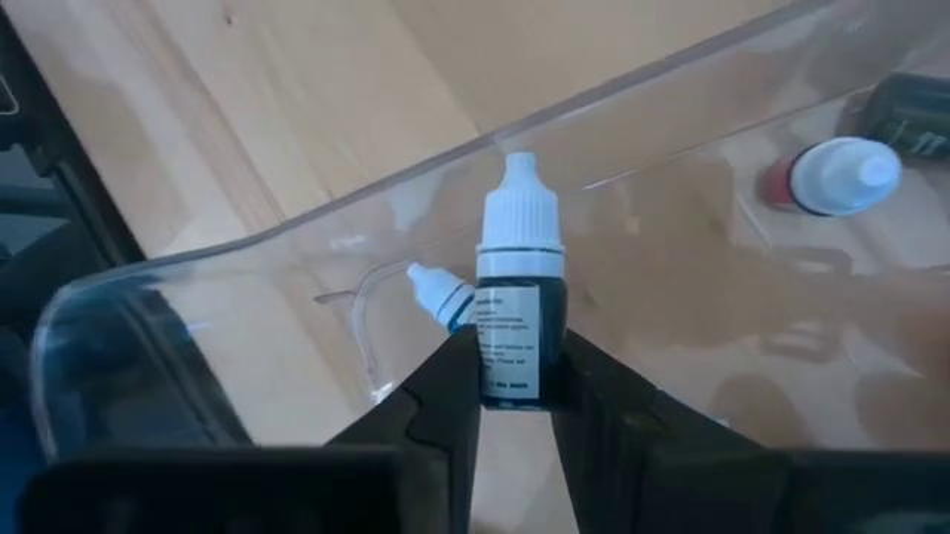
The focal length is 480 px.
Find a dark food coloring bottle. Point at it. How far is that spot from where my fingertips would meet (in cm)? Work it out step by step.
Where the fingertips would meet: at (519, 347), depth ~ 10.9 cm
Dark food coloring bottle: at (520, 318), depth ~ 9.1 cm
Ahead = object depth - fingertip depth = 9.1 - 10.9 = -1.8 cm
Right of the fingertips ~ -0.2 cm
Down from the fingertips ~ -0.9 cm
Straight-line distance = sqrt(ahead**2 + right**2 + down**2) = sqrt((-1.8)**2 + (-0.2)**2 + (-0.9)**2) = 2.0 cm
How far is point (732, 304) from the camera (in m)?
0.153
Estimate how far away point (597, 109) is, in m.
0.161
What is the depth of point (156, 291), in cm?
25.4
